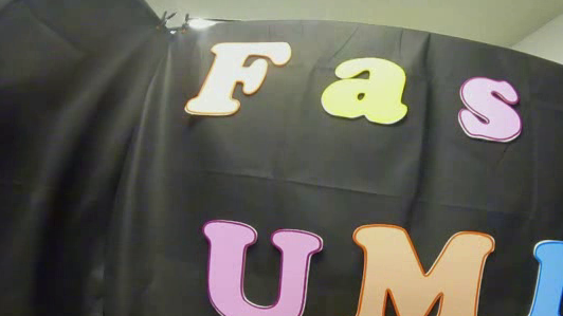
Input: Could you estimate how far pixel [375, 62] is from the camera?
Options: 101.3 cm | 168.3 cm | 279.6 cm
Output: 101.3 cm
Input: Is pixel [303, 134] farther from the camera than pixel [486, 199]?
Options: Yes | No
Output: Yes
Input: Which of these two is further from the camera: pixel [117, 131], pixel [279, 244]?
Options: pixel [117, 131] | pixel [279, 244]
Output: pixel [117, 131]
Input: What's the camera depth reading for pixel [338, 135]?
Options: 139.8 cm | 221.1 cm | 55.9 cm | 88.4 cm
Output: 88.4 cm
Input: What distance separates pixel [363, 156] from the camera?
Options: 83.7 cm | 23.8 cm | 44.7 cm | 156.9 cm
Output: 83.7 cm
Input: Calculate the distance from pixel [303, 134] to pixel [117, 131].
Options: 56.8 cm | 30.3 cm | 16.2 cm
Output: 56.8 cm
